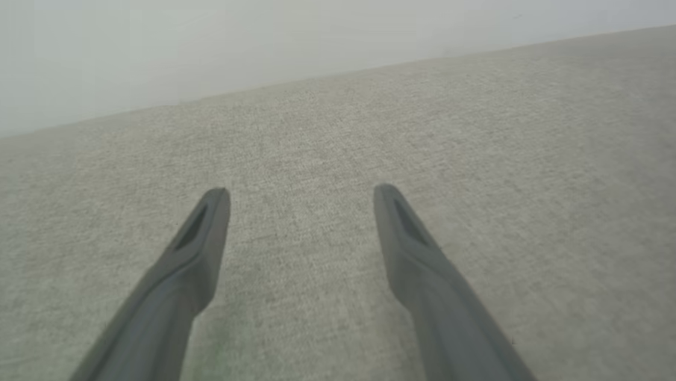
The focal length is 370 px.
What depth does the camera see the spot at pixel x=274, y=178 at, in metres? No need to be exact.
0.17 metres
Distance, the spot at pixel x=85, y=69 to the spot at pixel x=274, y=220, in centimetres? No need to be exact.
37 centimetres
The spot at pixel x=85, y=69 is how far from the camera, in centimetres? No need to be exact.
38 centimetres
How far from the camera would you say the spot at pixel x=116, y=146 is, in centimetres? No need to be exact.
21 centimetres
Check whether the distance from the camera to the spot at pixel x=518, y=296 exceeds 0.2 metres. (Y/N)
N
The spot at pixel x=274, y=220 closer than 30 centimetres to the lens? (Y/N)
Y
